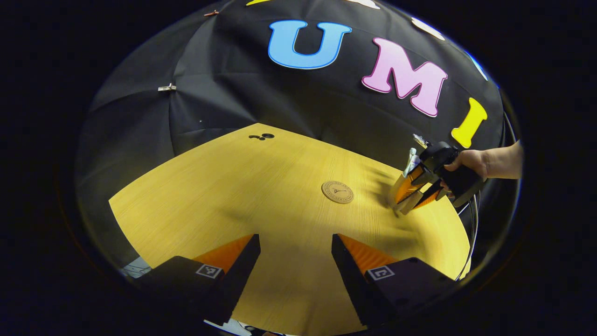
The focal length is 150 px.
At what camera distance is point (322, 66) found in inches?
16.66

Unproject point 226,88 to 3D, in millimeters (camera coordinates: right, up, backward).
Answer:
(-323, 433, -527)

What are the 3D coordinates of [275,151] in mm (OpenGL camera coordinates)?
(-72, 76, -480)

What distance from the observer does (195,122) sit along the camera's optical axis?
21.46 inches

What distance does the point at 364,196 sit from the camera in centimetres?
37.6

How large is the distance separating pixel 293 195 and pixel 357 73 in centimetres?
54.1

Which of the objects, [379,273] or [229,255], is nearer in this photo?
[379,273]

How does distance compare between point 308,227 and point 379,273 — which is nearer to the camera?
point 379,273

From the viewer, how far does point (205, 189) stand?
0.266m

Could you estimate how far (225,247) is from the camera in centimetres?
10.8

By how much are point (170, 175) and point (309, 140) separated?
551 mm

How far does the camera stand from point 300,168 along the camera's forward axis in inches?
16.74

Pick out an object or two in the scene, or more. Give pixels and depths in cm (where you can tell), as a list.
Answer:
- coaster (337, 192): 36.2 cm
- cable (475, 225)
- yellow wooden table (233, 195): 27.6 cm

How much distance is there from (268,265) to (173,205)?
8.36 inches

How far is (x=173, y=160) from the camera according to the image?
0.306m

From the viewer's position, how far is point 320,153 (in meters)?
0.546

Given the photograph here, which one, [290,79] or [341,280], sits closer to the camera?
[341,280]

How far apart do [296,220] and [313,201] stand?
7.4 cm
